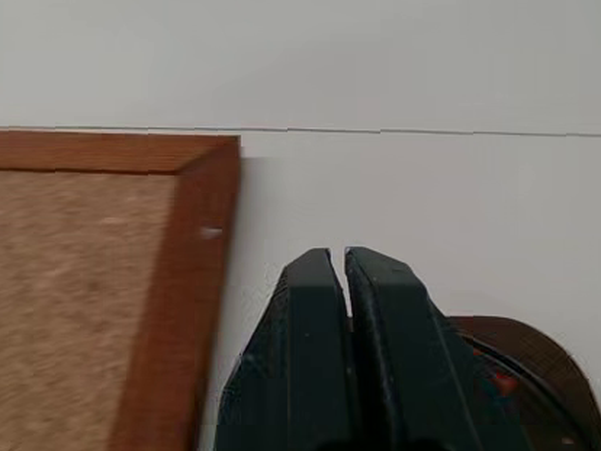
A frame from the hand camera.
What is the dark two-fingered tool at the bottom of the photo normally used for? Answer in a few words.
Gripping and picking up objects
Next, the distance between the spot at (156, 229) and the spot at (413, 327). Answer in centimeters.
10.9 centimeters
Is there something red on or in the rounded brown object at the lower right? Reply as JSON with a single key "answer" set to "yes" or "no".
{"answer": "yes"}
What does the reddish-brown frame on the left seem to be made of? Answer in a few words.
Wood
